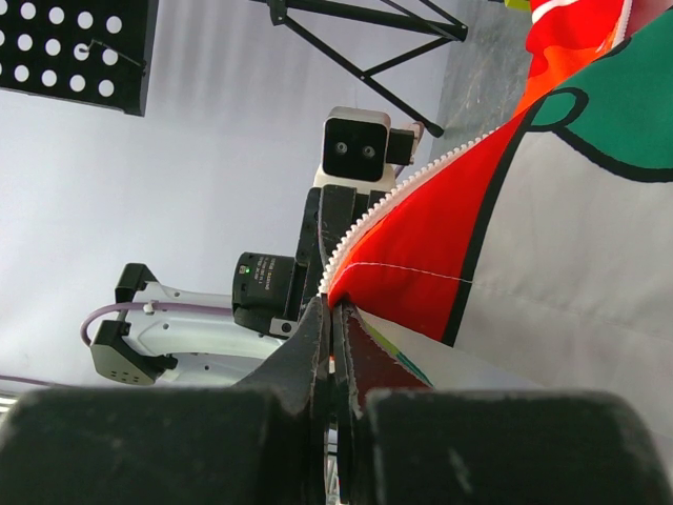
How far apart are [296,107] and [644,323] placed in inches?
30.79

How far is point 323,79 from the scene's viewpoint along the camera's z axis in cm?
85.1

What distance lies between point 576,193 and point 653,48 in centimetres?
6.2

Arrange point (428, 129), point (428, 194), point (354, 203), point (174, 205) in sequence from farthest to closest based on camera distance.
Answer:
1. point (174, 205)
2. point (428, 129)
3. point (354, 203)
4. point (428, 194)

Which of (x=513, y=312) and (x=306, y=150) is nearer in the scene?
(x=513, y=312)

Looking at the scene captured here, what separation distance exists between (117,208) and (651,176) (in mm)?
906

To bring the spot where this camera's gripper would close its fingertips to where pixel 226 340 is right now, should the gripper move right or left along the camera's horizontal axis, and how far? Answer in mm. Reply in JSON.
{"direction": "left", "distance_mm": 102}

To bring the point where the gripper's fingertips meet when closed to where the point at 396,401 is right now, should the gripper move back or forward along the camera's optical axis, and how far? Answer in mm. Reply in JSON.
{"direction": "back", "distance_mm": 116}

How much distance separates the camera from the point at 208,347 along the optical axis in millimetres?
437

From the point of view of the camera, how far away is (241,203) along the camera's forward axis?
887mm

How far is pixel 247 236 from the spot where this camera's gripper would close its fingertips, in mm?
770

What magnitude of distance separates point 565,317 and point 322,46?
0.629m

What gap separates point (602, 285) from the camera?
0.540 ft

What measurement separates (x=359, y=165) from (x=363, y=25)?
2.113 ft

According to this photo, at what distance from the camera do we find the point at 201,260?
0.904m

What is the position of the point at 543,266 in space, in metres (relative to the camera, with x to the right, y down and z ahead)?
(0.076, 0.005, 0.167)

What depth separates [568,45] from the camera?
311mm

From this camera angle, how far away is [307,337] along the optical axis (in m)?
0.105

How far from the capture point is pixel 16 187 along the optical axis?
0.878m

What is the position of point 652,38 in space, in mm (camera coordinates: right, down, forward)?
(118, -80, 169)

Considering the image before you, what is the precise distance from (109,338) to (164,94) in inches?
22.74

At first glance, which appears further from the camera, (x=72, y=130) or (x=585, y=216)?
(x=72, y=130)

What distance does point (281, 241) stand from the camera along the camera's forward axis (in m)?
0.900

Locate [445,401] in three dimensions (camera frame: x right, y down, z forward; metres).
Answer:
(0.008, 0.011, 0.033)

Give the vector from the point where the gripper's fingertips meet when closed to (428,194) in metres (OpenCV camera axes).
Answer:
(0.033, -0.038, 0.011)

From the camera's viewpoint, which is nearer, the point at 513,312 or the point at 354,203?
the point at 513,312

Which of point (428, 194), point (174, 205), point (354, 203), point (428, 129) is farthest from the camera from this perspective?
point (174, 205)
